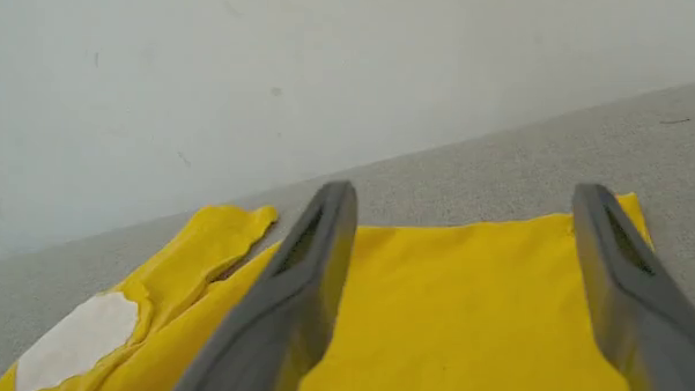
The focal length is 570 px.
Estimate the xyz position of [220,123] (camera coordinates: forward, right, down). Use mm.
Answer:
(630, -130, -77)

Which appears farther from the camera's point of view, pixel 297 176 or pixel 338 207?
pixel 297 176

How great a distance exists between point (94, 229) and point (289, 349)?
2.292 feet

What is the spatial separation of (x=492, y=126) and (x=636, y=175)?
266mm

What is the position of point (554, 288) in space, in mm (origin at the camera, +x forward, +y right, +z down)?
(275, 101, 47)

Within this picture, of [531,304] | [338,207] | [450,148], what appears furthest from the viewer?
[450,148]

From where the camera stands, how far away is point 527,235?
31.5 cm

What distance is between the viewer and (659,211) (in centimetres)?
30.0

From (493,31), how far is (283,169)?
27.2cm

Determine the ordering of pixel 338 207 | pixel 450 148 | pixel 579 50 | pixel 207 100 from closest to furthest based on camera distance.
pixel 338 207, pixel 450 148, pixel 579 50, pixel 207 100

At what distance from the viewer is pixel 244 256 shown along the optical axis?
1.333ft

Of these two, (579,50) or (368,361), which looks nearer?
(368,361)

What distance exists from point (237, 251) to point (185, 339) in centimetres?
9.4

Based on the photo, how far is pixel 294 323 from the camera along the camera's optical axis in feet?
0.288

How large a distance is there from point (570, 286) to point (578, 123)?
196 mm

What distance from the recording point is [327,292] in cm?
9.6

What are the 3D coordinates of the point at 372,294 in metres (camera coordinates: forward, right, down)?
(0.321, 0.014, 0.053)

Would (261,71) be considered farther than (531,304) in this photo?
Yes

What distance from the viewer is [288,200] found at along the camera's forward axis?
18.63 inches

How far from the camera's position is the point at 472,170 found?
410 mm

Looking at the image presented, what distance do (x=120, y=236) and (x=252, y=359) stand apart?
1.583 feet

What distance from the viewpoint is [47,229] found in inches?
29.04

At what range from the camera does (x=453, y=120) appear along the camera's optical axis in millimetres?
595
